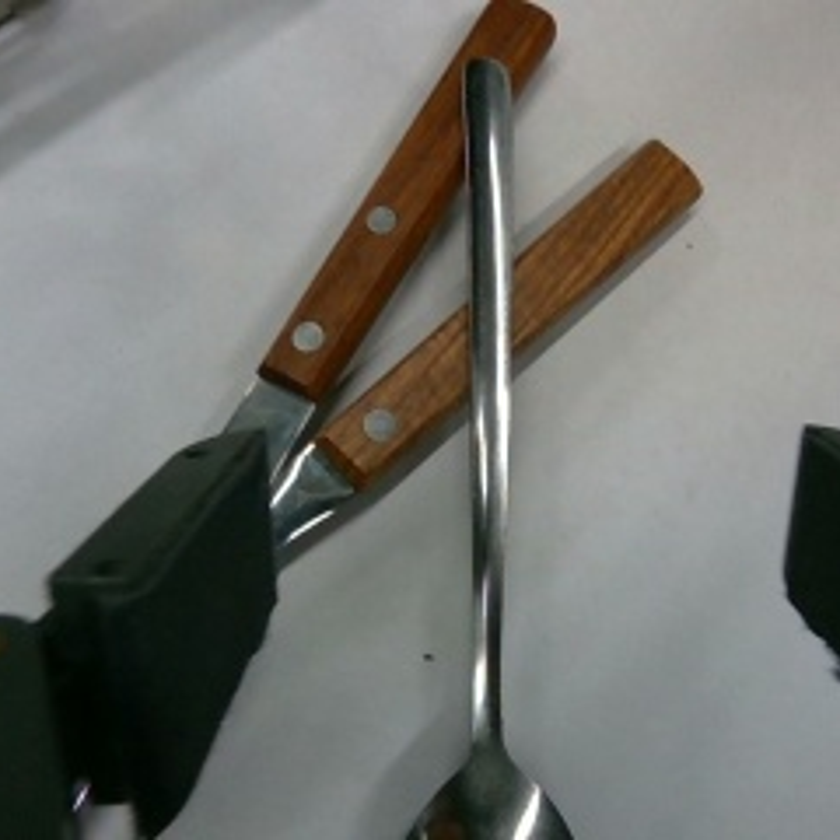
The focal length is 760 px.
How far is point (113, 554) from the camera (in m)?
0.067
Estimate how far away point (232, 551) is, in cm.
8.2
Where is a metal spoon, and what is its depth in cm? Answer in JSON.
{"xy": [491, 806], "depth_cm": 13.2}
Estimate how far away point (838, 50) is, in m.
0.185
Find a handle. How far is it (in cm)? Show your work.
Position in the image: (383, 239)
Edges: (380, 179), (439, 216)
Size in pixels = sqrt((439 - 380)**2 + (216 - 179)**2) = 70 px
Physical size ~ 1.3 cm
Depth = focal length * physical size / size in pixels = 760 * 1.3 / 70 = 14.1 cm
